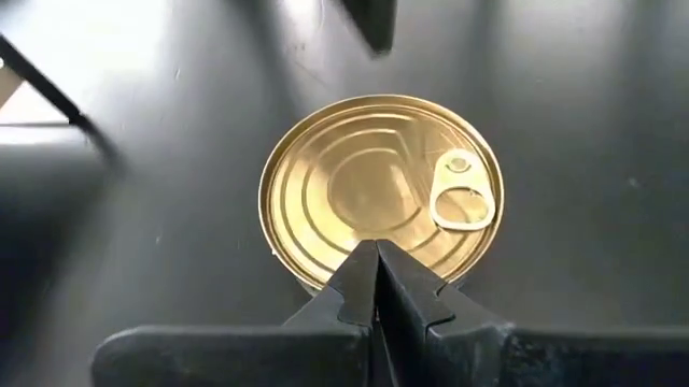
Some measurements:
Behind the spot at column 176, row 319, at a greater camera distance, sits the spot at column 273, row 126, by 4.8 centimeters.
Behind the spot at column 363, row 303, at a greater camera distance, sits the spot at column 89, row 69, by 16.5 centimeters.
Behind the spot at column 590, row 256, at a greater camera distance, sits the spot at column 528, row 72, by 5.3 centimeters.
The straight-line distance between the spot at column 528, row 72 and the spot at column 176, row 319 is 20.5 centimeters.
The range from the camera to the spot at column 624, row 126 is 15.9 centimeters.
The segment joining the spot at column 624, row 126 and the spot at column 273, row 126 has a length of 16.9 centimeters.
